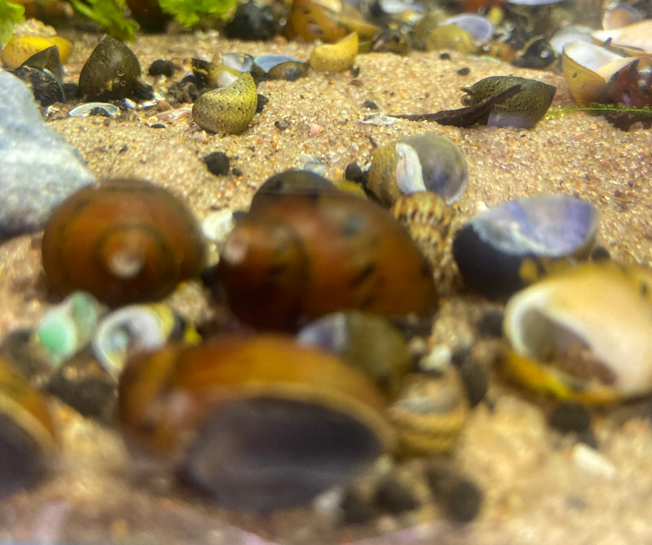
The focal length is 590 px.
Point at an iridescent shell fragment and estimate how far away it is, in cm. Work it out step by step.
Pixel: (523, 241)
Edges: (459, 267), (597, 211)
Size in pixels = √((597 - 459)² + (267 - 211)²) = 149 px
Physical size ≈ 1.8 cm
Distance = focal length · physical size / size in pixels = 590 · 1.8 / 149 = 7.1 cm
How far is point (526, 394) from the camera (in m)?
0.061
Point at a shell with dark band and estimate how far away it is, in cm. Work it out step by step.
Pixel: (121, 243)
Edges: (42, 248), (202, 239)
Size in pixels = √((202 - 42)² + (248 - 239)²) = 160 px
Physical size ≈ 1.7 cm
Distance = focal length · physical size / size in pixels = 590 · 1.7 / 160 = 6.3 cm
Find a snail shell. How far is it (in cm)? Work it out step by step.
Pixel: (253, 419)
Edges: (118, 399), (392, 439)
Size in pixels = √((392 - 118)² + (439 - 399)²) = 277 px
Physical size ≈ 2.3 cm
Distance = focal length · physical size / size in pixels = 590 · 2.3 / 277 = 4.9 cm
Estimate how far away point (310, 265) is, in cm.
5.8
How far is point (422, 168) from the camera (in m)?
0.090
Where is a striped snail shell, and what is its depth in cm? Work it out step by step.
Pixel: (321, 261)
Edges: (221, 255), (428, 265)
Size in pixels = √((428 - 221)² + (265 - 255)²) = 207 px
Physical size ≈ 2.1 cm
Distance = focal length · physical size / size in pixels = 590 · 2.1 / 207 = 6.0 cm
